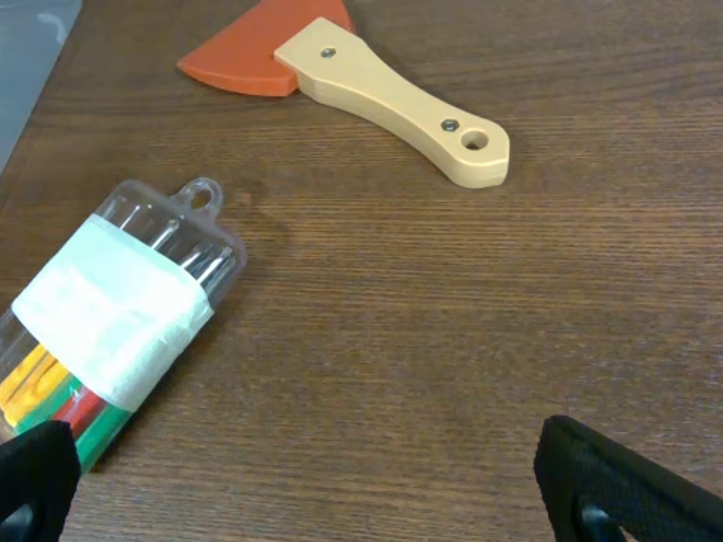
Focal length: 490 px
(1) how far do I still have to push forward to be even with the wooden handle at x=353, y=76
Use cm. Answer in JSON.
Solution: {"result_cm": 17.5}
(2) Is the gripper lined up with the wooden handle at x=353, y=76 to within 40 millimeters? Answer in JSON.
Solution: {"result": false}
